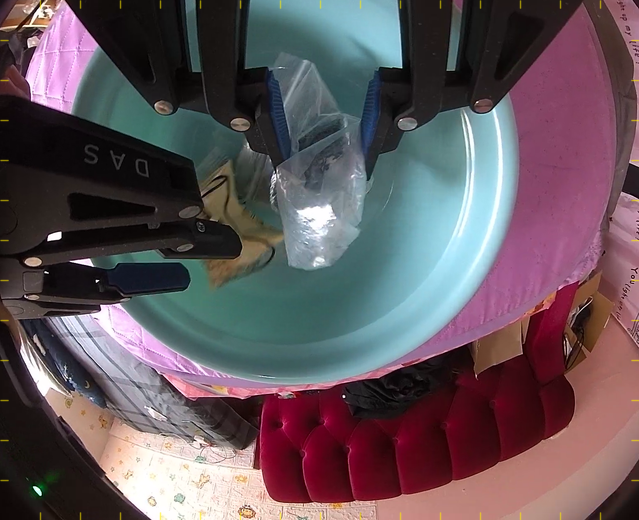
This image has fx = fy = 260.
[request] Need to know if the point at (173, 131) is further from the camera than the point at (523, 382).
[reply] No.
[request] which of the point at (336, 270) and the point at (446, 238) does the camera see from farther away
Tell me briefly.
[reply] Probably the point at (336, 270).
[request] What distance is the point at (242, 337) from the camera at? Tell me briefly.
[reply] Its depth is about 0.183 m.
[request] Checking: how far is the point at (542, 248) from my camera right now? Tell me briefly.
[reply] It's roughly 0.210 m from the lens.
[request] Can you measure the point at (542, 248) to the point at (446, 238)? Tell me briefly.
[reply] Best guess: 0.189 m.
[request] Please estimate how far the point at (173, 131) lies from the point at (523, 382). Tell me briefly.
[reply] I get 1.109 m.
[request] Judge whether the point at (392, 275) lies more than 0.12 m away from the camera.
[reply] Yes.
